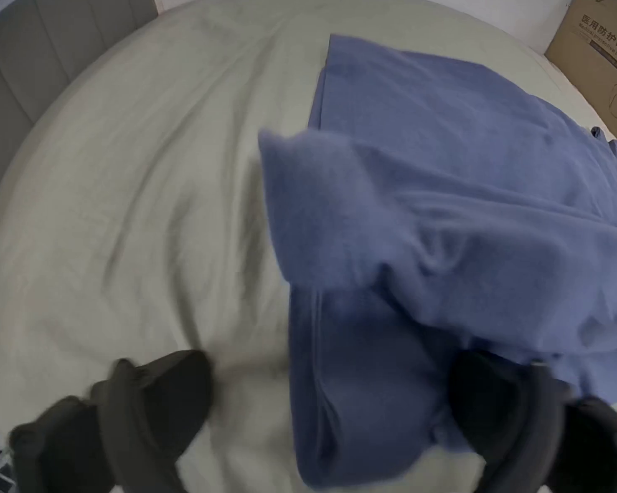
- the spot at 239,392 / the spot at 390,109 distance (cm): 17.3
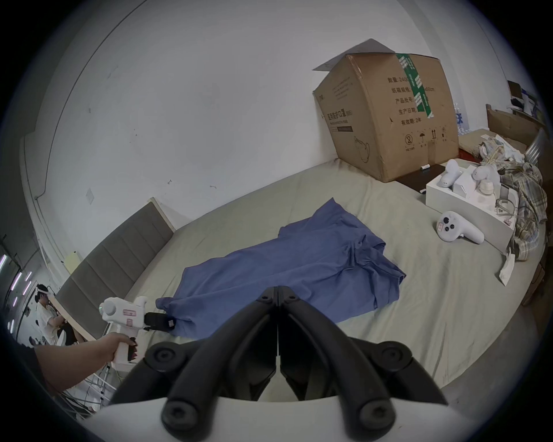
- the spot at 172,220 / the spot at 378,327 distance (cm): 159.8
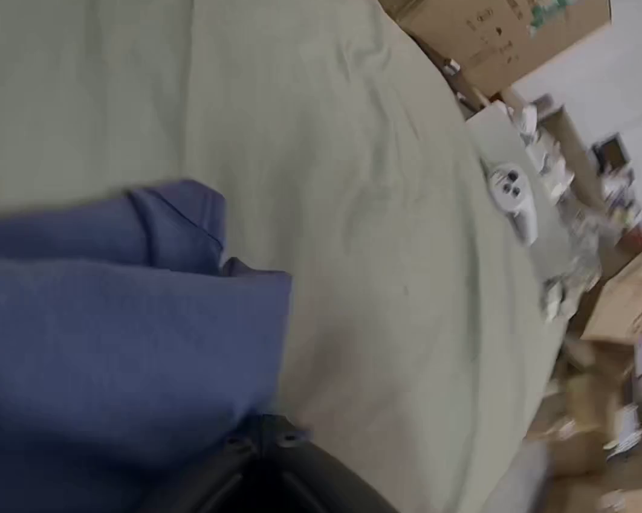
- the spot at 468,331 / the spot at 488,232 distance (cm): 12.7
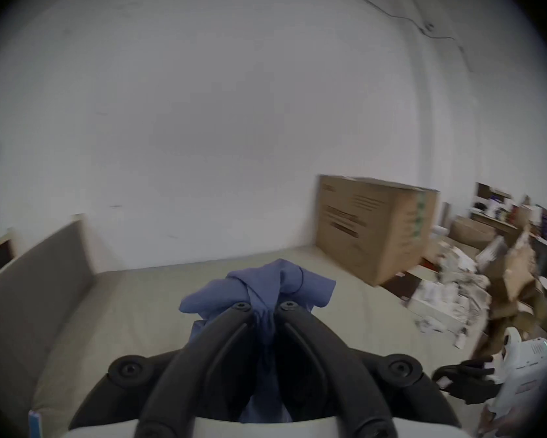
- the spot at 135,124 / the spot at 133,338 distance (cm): 101.5
